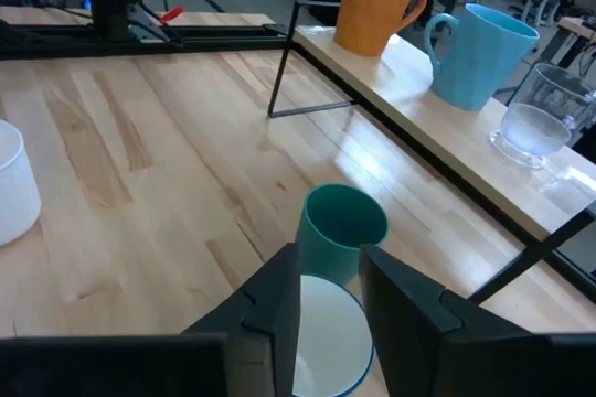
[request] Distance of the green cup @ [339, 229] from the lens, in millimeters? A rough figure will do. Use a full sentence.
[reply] The estimated depth of the green cup @ [339, 229] from the camera is 371 millimeters.
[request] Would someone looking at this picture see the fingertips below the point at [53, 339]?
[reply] No.
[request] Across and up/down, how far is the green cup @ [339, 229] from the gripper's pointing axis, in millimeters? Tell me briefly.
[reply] Shift 24 millimeters right and 107 millimeters down.
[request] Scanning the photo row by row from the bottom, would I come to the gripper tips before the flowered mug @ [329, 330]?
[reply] No.
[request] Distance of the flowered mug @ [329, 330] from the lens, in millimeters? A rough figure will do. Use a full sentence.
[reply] The estimated depth of the flowered mug @ [329, 330] from the camera is 238 millimeters.
